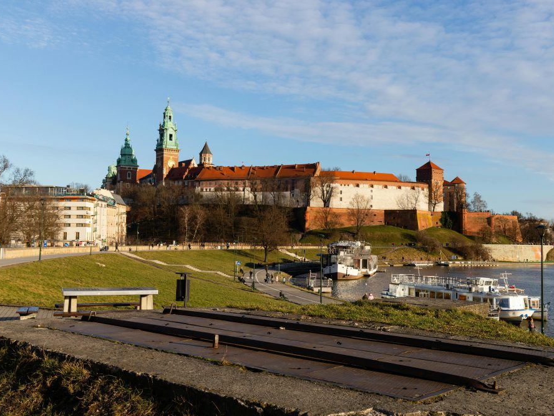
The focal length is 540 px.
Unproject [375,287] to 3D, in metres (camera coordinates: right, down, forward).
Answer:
(12.16, 9.71, 66.11)

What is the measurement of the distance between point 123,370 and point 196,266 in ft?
183

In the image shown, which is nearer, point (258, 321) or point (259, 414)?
point (259, 414)

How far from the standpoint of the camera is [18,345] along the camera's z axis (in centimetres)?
1067

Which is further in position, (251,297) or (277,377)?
(251,297)

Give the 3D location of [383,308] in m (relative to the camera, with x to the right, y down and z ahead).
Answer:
(3.41, 3.19, 17.13)

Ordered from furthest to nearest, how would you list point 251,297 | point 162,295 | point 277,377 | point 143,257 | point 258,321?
point 143,257 > point 251,297 > point 162,295 > point 258,321 > point 277,377

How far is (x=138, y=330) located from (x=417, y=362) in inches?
266

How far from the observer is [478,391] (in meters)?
6.95

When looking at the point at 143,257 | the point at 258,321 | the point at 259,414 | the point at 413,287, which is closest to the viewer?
the point at 259,414

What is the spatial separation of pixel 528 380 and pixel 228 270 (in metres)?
61.0

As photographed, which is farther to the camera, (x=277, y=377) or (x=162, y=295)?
(x=162, y=295)

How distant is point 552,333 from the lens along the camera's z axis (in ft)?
112

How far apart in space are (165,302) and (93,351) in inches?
739

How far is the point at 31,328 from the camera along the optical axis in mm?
12622

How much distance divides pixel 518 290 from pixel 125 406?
50.2 metres

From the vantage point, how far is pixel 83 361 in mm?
9049

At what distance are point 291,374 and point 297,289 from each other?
43.4 metres

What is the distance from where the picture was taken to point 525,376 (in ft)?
25.4

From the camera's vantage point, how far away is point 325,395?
22.2 feet

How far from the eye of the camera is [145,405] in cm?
745

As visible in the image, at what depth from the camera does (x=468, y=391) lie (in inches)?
273

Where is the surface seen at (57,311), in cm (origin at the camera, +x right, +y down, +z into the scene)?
(-674, 318, 1683)
